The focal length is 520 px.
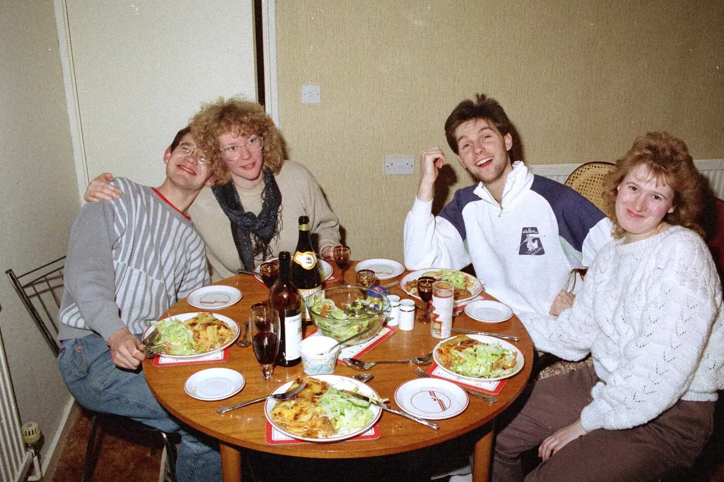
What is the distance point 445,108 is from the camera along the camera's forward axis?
3.52 meters

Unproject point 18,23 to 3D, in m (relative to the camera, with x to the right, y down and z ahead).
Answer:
(-1.57, -0.99, 2.40)

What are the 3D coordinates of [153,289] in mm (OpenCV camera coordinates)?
(-844, 198, 2126)

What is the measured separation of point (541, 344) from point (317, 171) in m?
2.05

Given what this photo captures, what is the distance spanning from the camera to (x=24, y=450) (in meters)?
2.08

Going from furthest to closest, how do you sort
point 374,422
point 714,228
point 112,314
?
point 714,228
point 112,314
point 374,422

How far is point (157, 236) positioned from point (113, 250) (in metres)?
0.17

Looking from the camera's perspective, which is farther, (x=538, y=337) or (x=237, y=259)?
(x=237, y=259)

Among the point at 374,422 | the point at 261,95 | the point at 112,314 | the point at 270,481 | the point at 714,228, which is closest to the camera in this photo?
the point at 374,422

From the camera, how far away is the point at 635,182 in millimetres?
1703

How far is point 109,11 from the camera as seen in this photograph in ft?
9.72

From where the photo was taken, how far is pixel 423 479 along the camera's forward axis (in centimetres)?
230

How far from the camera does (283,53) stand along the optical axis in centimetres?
325

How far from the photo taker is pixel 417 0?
3290 mm

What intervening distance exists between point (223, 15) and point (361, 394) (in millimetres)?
2542

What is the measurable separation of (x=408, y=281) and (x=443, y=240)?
382mm

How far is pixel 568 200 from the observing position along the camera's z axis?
215cm

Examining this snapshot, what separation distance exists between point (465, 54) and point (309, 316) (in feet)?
7.76

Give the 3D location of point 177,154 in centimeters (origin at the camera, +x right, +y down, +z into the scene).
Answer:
(-78, -36, 220)

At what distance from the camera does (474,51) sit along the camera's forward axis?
3440mm

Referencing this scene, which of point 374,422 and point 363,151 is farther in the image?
point 363,151

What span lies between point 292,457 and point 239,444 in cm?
130

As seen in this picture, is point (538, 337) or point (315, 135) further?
point (315, 135)
